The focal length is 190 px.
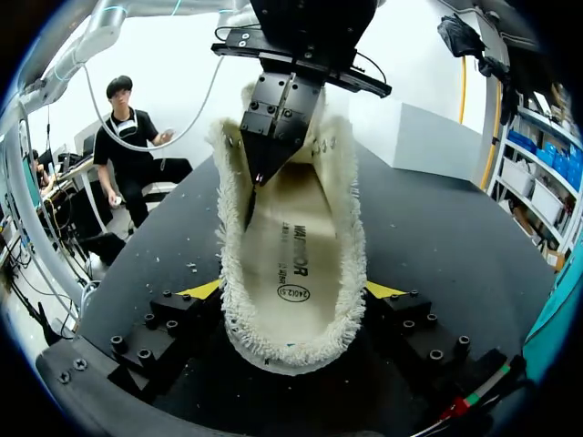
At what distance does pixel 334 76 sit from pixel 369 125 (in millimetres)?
412

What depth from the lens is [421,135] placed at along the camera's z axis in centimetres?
30.7

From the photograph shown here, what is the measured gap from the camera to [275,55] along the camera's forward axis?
93 millimetres

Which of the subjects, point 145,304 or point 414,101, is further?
point 414,101

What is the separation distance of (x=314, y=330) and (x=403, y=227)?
0.16 metres

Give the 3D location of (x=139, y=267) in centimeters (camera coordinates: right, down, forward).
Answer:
(-13.6, 4.6, 12.9)

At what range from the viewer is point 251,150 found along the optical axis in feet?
0.41

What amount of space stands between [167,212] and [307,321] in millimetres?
209

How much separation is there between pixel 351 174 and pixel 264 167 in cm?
5.8

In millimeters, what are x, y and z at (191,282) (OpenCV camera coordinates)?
(-74, 50, 124)

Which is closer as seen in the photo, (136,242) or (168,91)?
(136,242)

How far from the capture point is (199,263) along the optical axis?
141 mm

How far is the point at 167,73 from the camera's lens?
1009 mm

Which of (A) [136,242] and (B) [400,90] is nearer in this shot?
(A) [136,242]

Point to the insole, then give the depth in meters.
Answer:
[291, 251], 0.126 meters

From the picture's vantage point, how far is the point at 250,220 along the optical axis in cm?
14.2

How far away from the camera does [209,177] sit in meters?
0.29

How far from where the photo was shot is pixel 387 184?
28.1 centimetres
